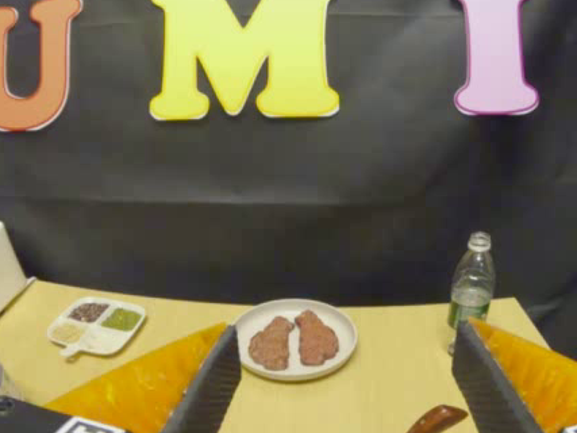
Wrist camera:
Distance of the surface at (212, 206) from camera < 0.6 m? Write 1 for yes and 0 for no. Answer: 0
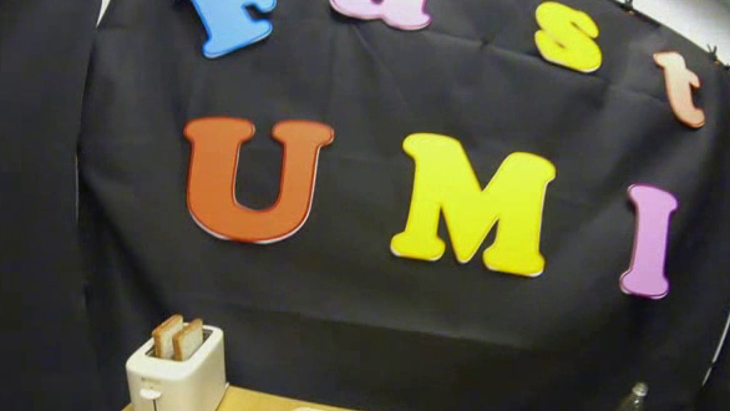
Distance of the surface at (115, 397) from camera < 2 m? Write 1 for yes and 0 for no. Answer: 1
